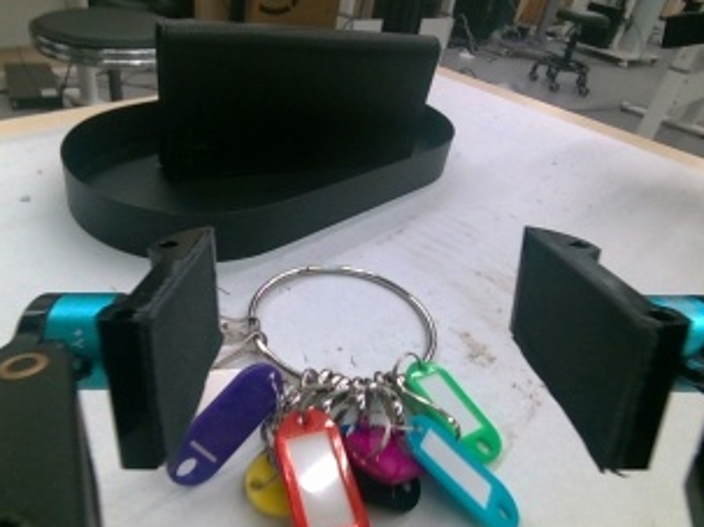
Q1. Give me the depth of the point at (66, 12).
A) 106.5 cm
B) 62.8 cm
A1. A)

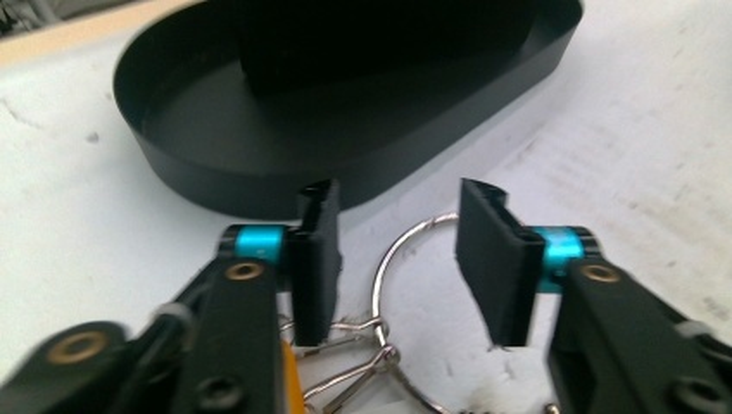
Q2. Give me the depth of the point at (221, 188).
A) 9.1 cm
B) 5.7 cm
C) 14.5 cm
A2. C)

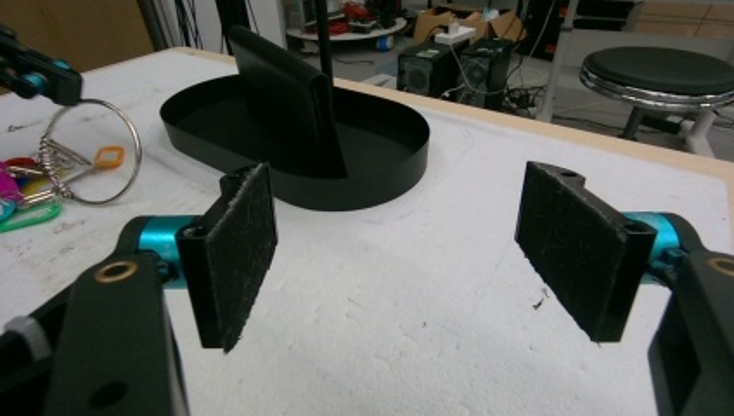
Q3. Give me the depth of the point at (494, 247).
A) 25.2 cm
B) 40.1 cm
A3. A)

